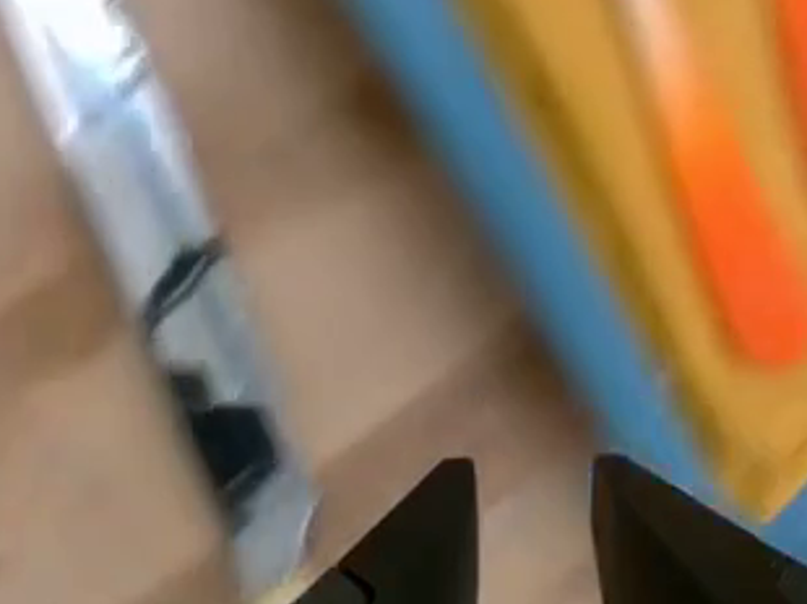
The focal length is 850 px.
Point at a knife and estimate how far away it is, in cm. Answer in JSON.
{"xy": [144, 251], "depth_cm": 12.0}
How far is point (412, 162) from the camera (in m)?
0.134
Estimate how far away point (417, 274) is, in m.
0.137
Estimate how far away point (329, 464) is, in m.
0.137
